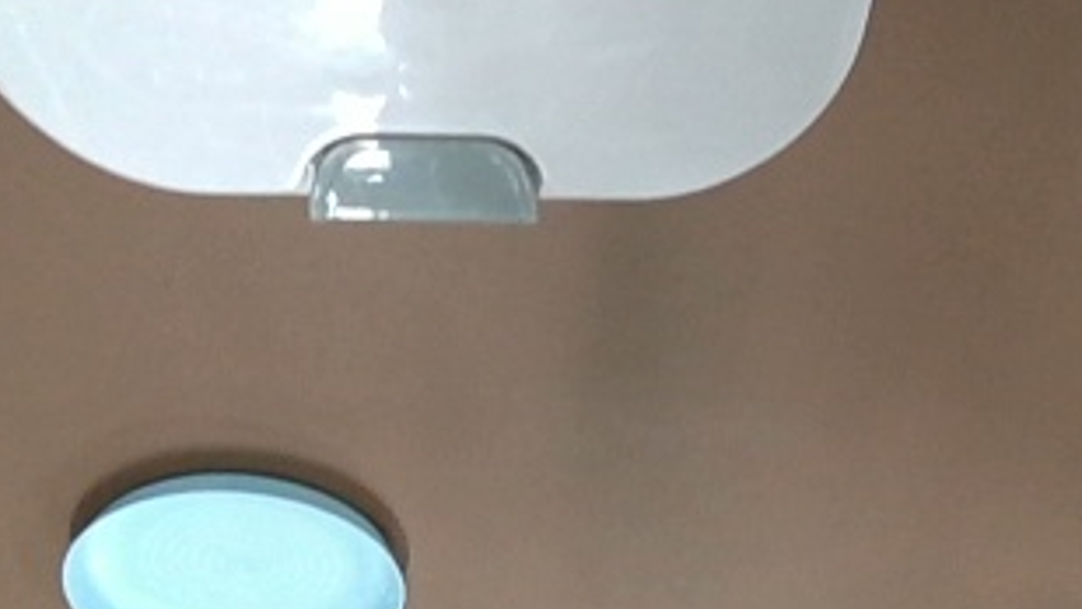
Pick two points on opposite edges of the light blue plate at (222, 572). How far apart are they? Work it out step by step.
True size ≈ 18.5 cm
Edges: (64, 577), (404, 577)
Size in the image = 404 − 64 = 340 px
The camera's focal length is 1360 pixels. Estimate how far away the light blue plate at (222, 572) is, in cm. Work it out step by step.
Depth = focal length × true size / size in the image = 1360 × 18.5 / 340 = 74.0 cm
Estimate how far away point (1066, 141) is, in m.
0.590
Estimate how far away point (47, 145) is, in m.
0.552
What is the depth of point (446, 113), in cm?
36.6
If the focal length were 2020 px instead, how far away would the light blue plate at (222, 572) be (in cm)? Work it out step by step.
Depth = focal length × true size / size in the image = 2020 × 18.5 / 340 = 109.9 cm
